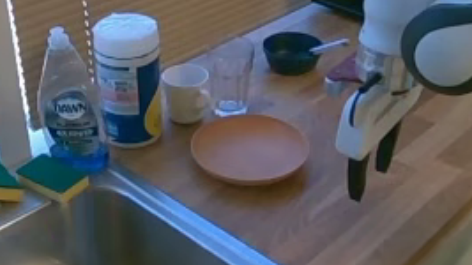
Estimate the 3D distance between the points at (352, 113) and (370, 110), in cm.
2.2
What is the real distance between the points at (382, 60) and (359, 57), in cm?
3.7
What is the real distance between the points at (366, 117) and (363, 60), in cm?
7.8
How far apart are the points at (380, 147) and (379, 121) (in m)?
0.14
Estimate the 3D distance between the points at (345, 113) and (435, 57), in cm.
15.9
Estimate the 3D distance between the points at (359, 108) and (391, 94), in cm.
6.6
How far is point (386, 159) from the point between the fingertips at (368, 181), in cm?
4.4
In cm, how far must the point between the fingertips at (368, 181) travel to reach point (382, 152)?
4.8
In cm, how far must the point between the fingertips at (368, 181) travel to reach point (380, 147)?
5.3
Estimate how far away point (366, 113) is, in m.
0.85
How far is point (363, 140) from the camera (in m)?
0.87
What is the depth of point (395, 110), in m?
0.93
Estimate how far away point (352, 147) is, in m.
0.88
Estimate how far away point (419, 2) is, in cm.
82.2
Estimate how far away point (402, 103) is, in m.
0.95
